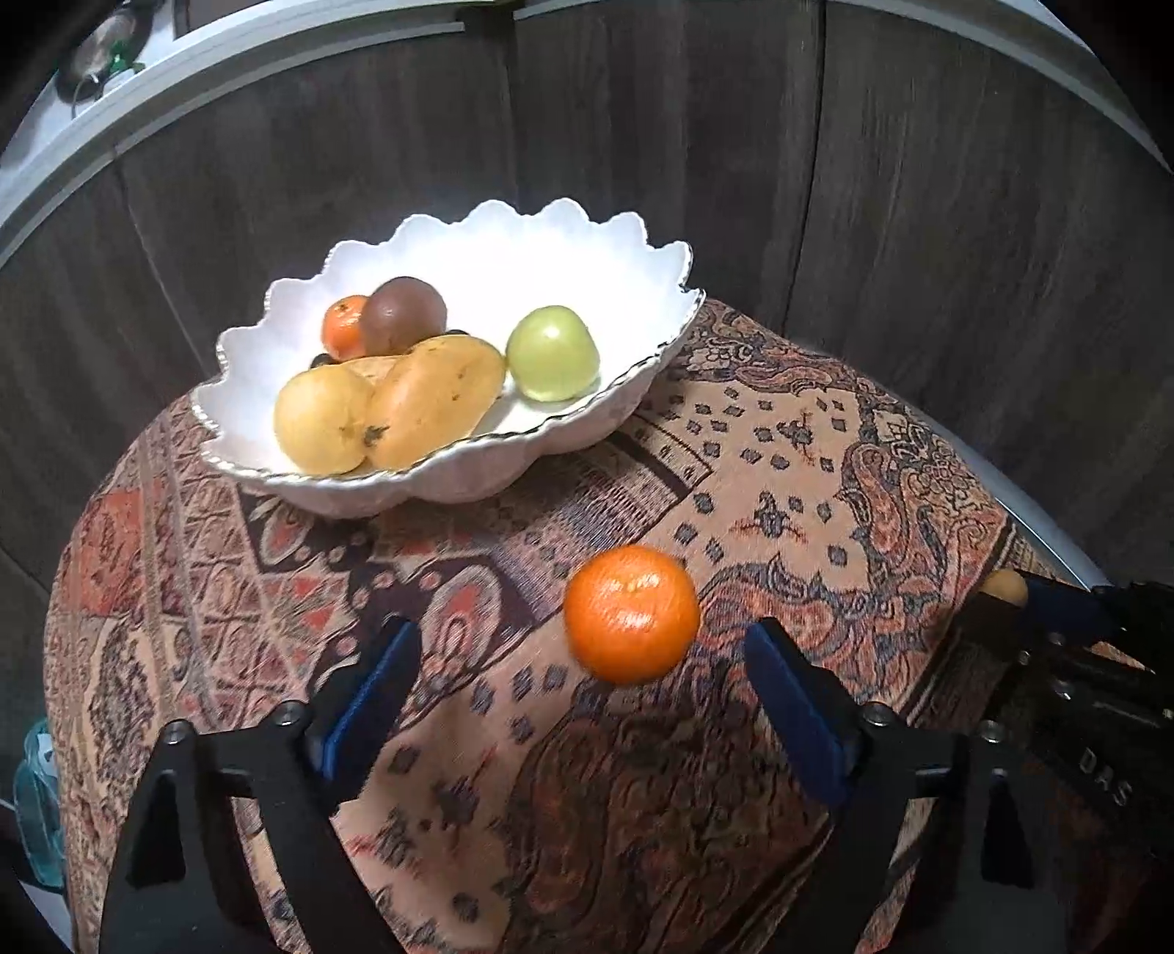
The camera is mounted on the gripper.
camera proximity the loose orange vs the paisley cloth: The loose orange.
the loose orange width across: 4.3 cm.
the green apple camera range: 20.1 cm.
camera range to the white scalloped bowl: 24.0 cm.
